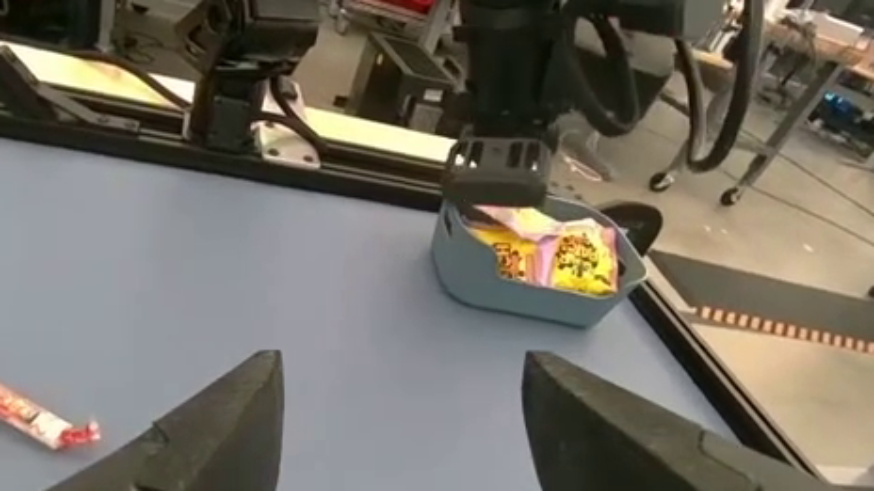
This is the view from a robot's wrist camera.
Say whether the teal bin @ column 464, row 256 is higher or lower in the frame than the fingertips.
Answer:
Higher.
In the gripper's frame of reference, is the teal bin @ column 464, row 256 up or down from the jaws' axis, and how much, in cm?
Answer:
9 centimetres down.
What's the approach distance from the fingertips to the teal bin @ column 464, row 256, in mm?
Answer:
Around 314 millimetres.
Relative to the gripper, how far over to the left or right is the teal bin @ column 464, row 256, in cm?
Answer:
7 centimetres to the right.
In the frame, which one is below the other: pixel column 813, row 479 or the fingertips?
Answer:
Pixel column 813, row 479.
